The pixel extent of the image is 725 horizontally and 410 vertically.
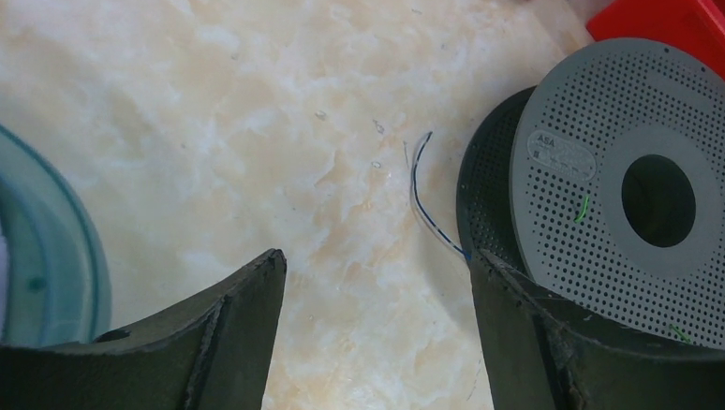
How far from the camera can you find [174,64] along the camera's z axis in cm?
24.3

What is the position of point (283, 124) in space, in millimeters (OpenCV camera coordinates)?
(-49, -49, 252)

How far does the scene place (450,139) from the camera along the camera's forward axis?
0.904 feet

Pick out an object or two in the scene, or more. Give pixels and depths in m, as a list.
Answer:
- grey perforated spool (629, 190): 0.244 m

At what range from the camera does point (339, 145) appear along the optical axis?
10.16 inches

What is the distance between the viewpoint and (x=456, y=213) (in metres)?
0.268

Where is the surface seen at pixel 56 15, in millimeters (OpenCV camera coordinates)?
(-172, -107, 233)

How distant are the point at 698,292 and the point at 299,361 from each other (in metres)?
0.234

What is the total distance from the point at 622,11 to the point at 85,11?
34.9 cm

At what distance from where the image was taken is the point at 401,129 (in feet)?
0.882

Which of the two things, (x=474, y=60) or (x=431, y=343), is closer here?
(x=431, y=343)

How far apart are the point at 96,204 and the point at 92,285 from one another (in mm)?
44

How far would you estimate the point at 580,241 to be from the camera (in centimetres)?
21.1

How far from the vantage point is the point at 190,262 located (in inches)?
9.06

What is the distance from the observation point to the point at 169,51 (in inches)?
9.58

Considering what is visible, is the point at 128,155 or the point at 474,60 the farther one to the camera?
the point at 474,60

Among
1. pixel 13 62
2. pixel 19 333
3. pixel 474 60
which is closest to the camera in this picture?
pixel 19 333

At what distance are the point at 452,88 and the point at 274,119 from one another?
4.89 inches
